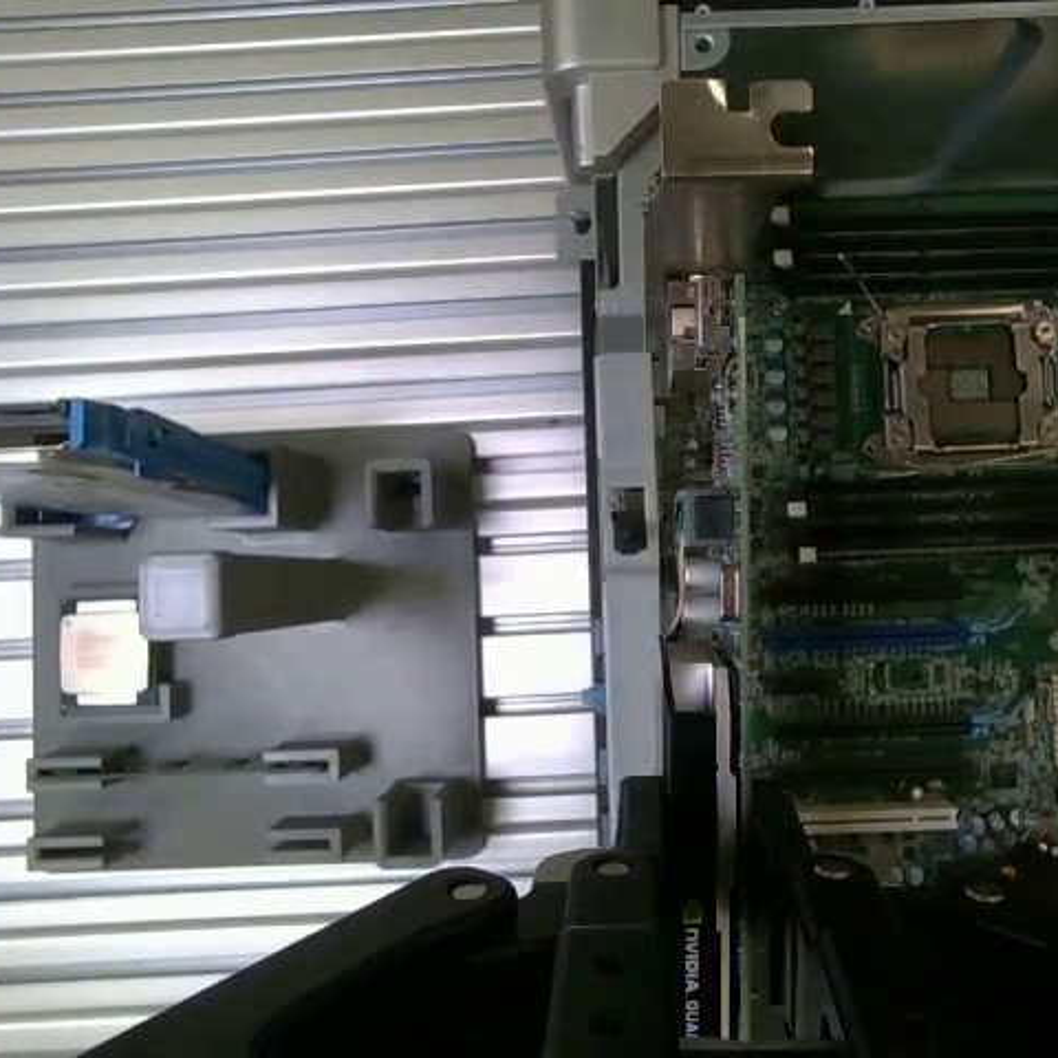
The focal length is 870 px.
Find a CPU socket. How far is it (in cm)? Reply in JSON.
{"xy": [973, 369], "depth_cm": 40.4}
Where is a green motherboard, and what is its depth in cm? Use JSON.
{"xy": [1010, 629], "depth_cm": 40.1}
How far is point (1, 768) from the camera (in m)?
0.426
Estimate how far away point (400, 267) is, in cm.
43.5
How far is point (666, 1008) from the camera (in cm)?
8.2
